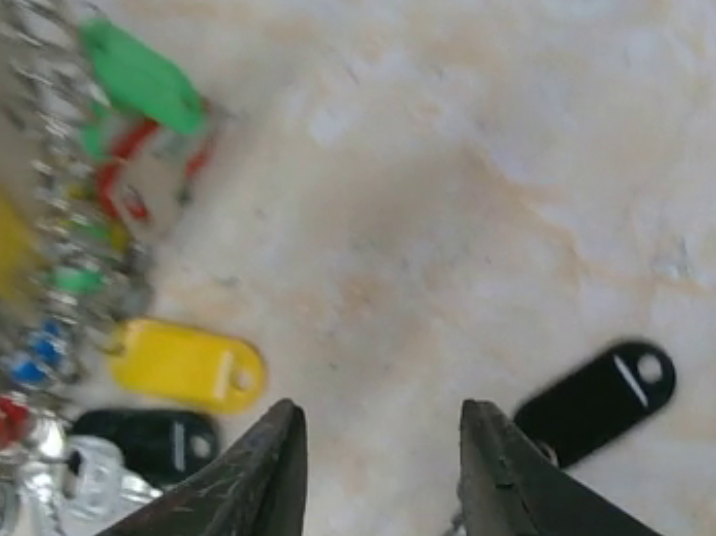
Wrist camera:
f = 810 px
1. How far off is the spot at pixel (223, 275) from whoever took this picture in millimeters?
247 mm
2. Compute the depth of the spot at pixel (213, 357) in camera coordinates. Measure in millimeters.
239 mm
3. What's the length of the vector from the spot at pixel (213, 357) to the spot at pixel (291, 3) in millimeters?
116 mm
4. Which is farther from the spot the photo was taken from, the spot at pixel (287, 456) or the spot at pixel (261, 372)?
the spot at pixel (261, 372)
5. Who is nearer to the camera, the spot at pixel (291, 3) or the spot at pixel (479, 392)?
the spot at pixel (479, 392)
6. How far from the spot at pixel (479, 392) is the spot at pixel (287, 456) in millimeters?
115 mm
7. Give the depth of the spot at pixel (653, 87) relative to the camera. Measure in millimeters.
232 mm
